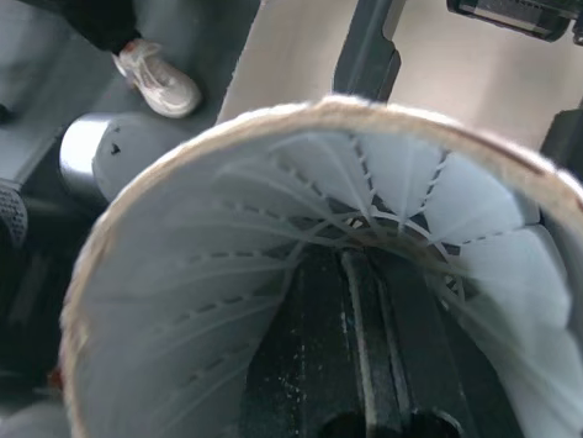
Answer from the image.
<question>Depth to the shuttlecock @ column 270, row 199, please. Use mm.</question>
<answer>80 mm</answer>
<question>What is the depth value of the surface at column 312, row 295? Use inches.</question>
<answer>2.7 in</answer>
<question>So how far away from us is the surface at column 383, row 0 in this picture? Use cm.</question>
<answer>12.1 cm</answer>
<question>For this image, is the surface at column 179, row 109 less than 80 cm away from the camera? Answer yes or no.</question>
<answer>No</answer>
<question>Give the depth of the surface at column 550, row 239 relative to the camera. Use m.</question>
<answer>0.063 m</answer>
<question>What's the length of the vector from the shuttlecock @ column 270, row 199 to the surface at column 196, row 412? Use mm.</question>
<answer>38 mm</answer>
